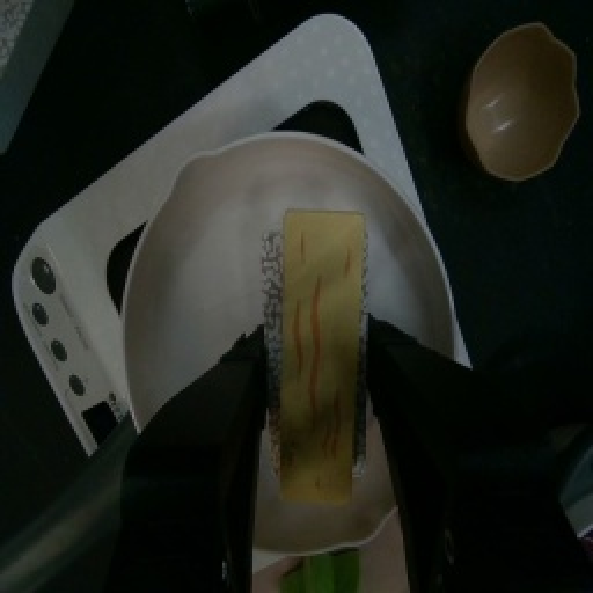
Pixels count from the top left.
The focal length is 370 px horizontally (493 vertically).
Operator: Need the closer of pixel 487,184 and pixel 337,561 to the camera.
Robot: pixel 487,184
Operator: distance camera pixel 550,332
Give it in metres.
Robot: 0.196
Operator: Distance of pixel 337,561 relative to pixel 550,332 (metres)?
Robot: 0.161
